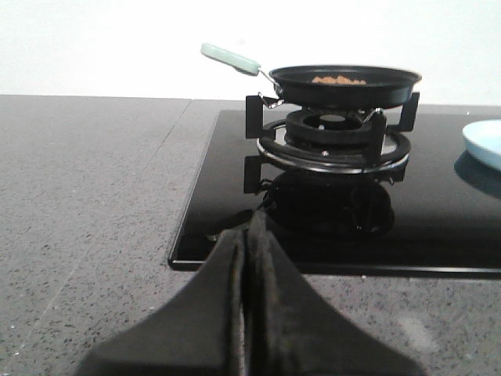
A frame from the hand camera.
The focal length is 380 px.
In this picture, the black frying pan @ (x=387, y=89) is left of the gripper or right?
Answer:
right
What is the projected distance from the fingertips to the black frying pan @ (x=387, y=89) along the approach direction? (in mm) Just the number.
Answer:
264
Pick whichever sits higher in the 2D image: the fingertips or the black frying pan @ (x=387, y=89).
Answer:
The black frying pan @ (x=387, y=89).
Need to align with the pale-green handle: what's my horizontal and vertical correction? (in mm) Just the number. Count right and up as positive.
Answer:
(0, 35)
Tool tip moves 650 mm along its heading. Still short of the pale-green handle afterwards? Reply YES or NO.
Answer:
NO.
